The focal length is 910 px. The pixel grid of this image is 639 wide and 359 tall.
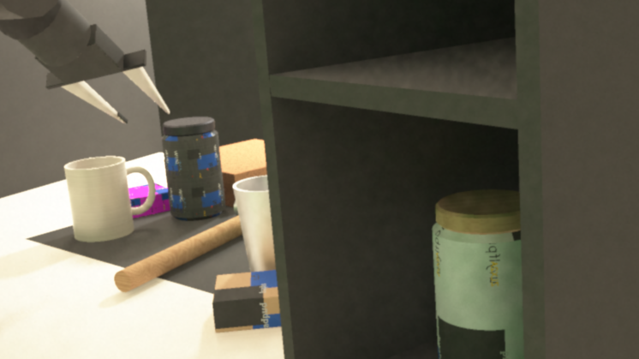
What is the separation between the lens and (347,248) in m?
0.708

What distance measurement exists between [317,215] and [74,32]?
0.445 m

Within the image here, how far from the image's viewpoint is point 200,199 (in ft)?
4.130

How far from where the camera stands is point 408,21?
0.710m

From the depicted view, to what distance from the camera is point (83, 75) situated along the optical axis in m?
1.071

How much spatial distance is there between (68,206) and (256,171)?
0.311m

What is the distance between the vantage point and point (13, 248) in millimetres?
1206

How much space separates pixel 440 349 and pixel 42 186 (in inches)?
40.63

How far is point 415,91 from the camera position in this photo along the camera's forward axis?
20.46 inches

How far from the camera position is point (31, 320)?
3.097ft

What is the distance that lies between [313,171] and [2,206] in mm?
917

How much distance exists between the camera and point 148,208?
4.127 ft

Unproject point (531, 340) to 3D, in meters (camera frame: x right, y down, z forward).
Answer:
(0.112, 0.085, 0.481)

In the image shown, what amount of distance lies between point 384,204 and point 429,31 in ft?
0.466

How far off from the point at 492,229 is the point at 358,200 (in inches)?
4.26

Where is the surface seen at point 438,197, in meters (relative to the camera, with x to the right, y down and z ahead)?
(0.099, 0.015, 0.757)

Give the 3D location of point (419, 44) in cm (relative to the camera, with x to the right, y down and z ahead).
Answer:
(7.9, -10.7, 72.0)

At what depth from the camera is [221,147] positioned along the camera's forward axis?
1506 mm
